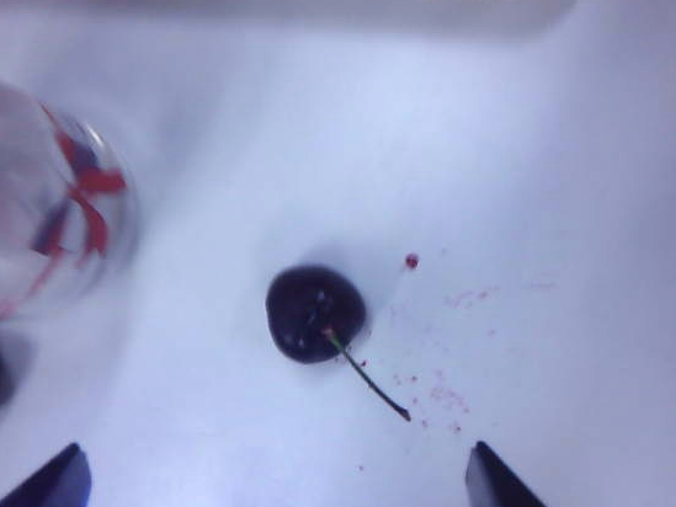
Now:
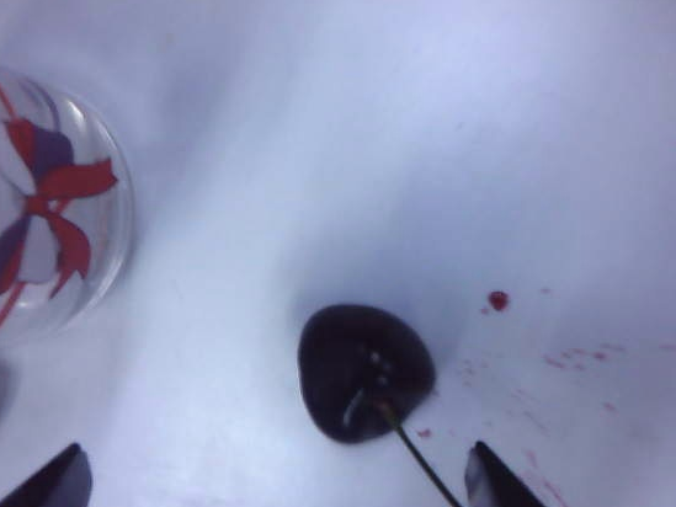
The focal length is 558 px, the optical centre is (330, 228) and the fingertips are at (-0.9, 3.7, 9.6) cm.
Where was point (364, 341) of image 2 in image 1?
[314, 285]
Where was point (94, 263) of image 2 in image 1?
[108, 244]
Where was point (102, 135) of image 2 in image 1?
[114, 152]
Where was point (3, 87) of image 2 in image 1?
[51, 113]
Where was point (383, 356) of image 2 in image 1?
[327, 293]
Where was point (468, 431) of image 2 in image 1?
[395, 359]
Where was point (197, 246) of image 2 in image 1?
[187, 233]
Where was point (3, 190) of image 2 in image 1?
[53, 178]
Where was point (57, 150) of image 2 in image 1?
[87, 158]
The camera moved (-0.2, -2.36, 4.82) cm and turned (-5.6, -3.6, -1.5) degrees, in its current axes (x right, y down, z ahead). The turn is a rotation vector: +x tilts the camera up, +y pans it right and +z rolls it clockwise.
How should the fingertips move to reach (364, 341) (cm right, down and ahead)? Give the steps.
Same point in image 1: (314, 285)
Lens distortion: small
Corrected for the turn = (314, 285) rotated by (5.6, 3.6, 1.5) degrees = (348, 230)
Disparity in y = 230 - 341 = -111 px
Pixels from centre = 230 - 228 = 2 px
Depth = (focal length * move down - pixels from centre * move ahead) / disparity = (558 * (-2.36) - 2 * 4.82) / (-111) = (-1316.88 - 9.64) / (-111) = -1326.52 / (-111) = 12.0 cm
Right of the camera = (x - centre x) * depth / focal length = (364 - 330) * 12.0 / 558 = 0.7 cm
Down from the camera = (y - centre y) * depth / focal length = (341 - 228) * 12.0 / 558 = 2.4 cm
Offset = (right, down, depth) - fingertips = (0.7, 2.4, 12.0) - (-0.9, 3.7, 9.6) = (1.6, -1.3, 2.4) cm
Would closing now pinch that exact spot? no
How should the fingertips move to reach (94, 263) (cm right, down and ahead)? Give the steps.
Same point in image 1: (108, 244)
Lens distortion: small
Corrected for the turn = (108, 244) rotated by (5.6, 3.6, 1.5) degrees = (148, 184)
Disparity in y = 184 - 263 = -79 px
Pixels from centre = 184 - 228 = -44 px
Depth = (focal length * move down - pixels from centre * move ahead) / disparity = (558 * (-2.36) - (-44) * 4.82) / (-79) = (-1316.88 - (-212.08)) / (-79) = -1104.8 / (-79) = 14.0 cm
Right of the camera = (x - centre x) * depth / focal length = (94 - 330) * 14.0 / 558 = -5.9 cm
Down from the camera = (y - centre y) * depth / focal length = (263 - 228) * 14.0 / 558 = 0.9 cm
Offset = (right, down, depth) - fingertips = (-5.9, 0.9, 14.0) - (-0.9, 3.7, 9.6) = (-5.0, -2.8, 4.4) cm
Would closing now pinch that exact spot? no
